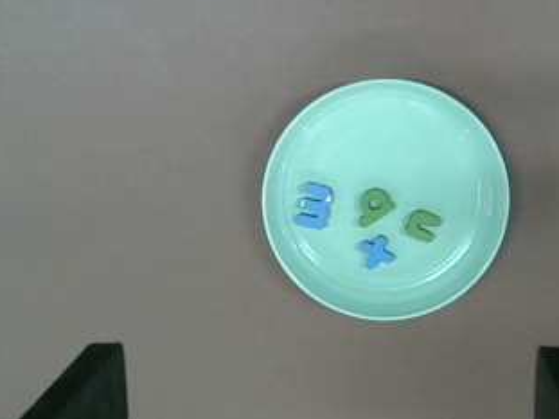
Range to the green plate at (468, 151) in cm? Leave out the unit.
57.9
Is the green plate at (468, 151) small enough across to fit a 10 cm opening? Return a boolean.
false
